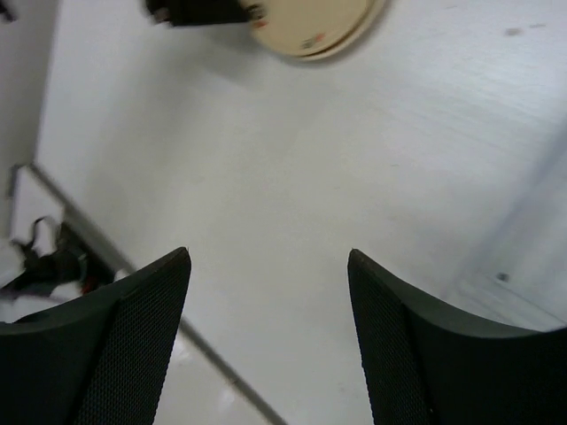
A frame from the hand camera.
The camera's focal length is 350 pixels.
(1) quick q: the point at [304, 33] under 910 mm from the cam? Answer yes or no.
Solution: yes
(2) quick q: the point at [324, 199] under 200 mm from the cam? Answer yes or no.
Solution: no
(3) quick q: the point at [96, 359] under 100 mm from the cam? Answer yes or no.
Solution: yes
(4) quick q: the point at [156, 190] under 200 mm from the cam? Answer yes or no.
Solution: no
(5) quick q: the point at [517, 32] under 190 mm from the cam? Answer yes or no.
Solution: no
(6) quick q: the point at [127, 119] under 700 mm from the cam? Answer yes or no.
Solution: yes
